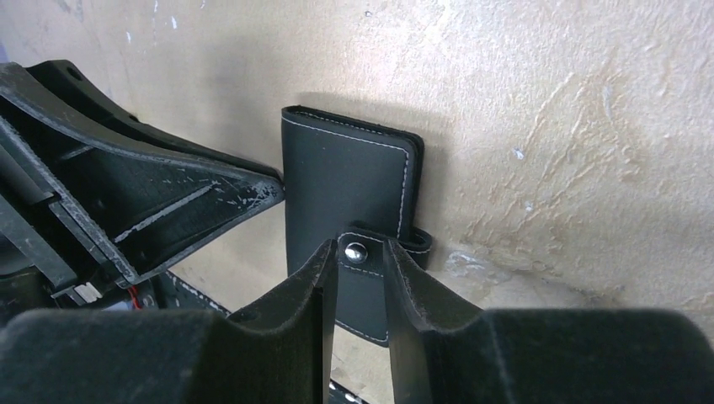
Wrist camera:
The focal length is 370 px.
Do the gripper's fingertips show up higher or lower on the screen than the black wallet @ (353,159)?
lower
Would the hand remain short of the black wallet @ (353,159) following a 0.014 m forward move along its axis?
yes
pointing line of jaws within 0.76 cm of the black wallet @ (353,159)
no
